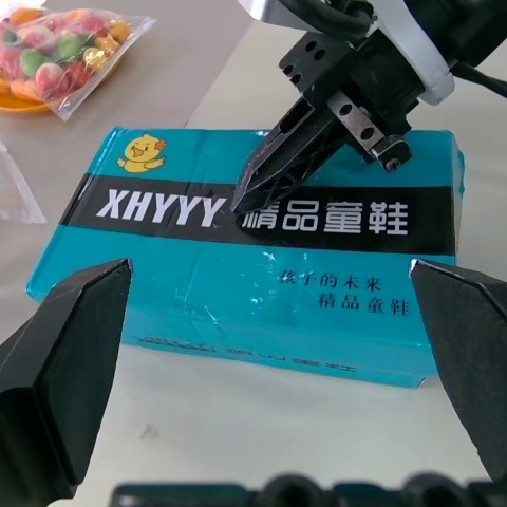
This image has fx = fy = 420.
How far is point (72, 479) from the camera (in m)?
0.068
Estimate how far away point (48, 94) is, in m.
0.436
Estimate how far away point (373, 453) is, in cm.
21.4
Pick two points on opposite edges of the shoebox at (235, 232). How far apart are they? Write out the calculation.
Actual span ≈ 22.0 cm
Edge pixels: (67, 208), (453, 263)
Apparent span = √((453 - 67)² + (263 - 208)²) = 390 px
